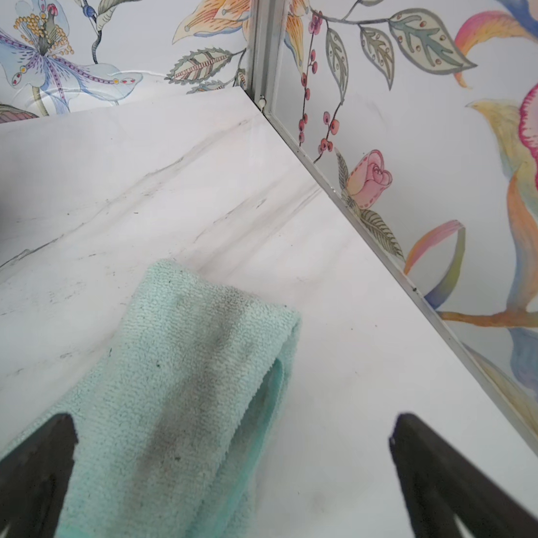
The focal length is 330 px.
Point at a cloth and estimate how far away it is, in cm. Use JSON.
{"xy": [173, 409], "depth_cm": 16.8}
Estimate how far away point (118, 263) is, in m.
0.28
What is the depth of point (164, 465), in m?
0.16
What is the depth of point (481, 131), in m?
0.24
